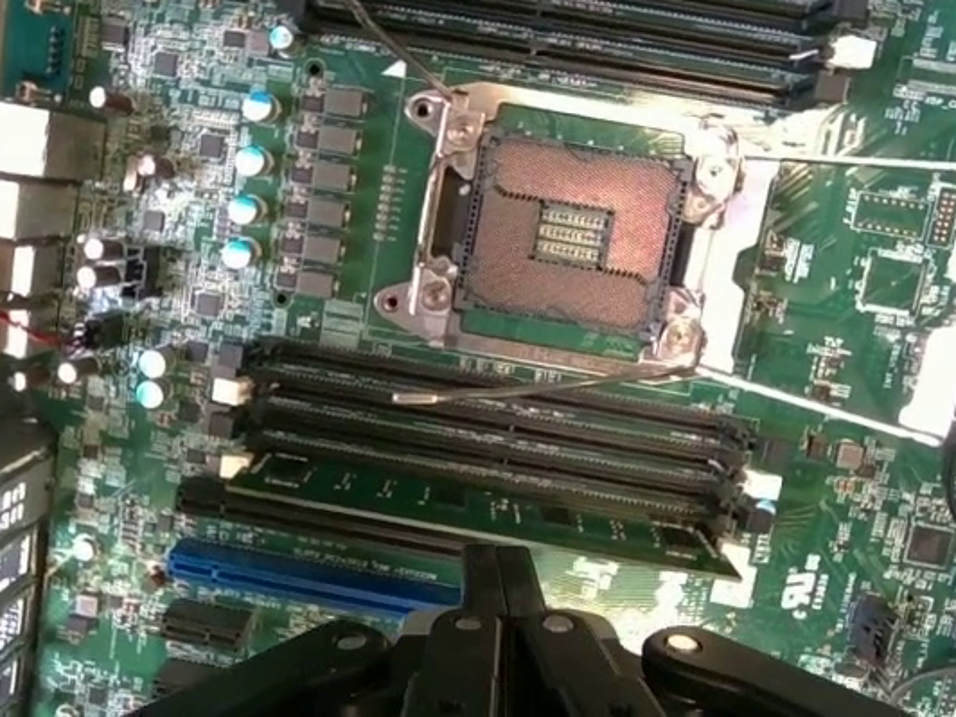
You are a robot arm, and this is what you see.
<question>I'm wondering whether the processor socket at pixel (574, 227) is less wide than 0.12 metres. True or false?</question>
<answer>True.</answer>
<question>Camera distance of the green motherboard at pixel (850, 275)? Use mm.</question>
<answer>200</answer>
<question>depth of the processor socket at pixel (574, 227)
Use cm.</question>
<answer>20</answer>
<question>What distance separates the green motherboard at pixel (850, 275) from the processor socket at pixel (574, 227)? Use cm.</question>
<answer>8</answer>
